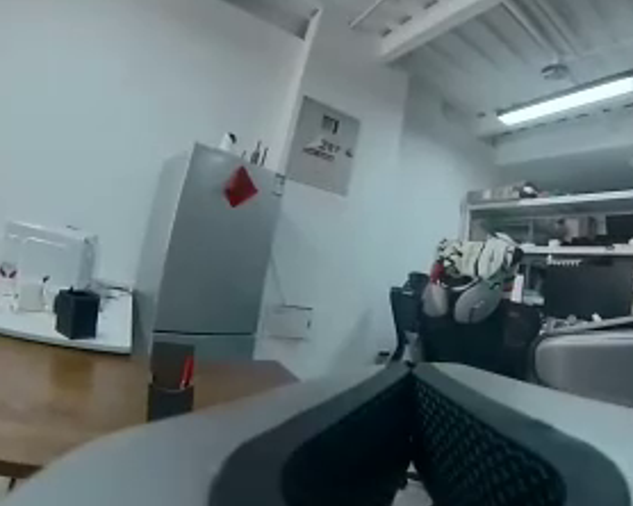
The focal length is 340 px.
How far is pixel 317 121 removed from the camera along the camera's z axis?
2.276 metres

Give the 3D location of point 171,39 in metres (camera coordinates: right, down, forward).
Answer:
(-0.988, -1.297, 1.956)

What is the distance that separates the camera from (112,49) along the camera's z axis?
180.3 centimetres

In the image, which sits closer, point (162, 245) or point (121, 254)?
point (162, 245)

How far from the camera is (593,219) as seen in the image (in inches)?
92.86

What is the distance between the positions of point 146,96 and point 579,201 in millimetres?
3165

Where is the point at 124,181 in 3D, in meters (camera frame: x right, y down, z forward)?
(-1.118, -0.376, 1.930)

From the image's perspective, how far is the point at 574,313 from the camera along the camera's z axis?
186.9 centimetres

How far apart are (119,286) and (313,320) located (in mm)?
1176

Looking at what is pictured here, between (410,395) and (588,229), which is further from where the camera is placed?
(588,229)

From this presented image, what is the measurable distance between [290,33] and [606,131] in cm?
305.5

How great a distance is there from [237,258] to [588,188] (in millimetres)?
4002

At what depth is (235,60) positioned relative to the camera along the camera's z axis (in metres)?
2.158

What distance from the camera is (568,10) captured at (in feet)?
4.952

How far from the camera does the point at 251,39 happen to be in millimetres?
2192

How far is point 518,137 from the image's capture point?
3.288m

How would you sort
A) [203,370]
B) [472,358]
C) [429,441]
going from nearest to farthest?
[429,441] < [203,370] < [472,358]

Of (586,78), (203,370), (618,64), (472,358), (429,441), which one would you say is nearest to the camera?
(429,441)

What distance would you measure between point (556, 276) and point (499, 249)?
1392 mm

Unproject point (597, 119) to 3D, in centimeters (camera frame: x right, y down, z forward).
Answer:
(271.5, -127.3, 245.8)

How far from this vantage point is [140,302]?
1804mm

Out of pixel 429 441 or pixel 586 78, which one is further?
pixel 586 78

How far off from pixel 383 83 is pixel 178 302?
7.039 feet
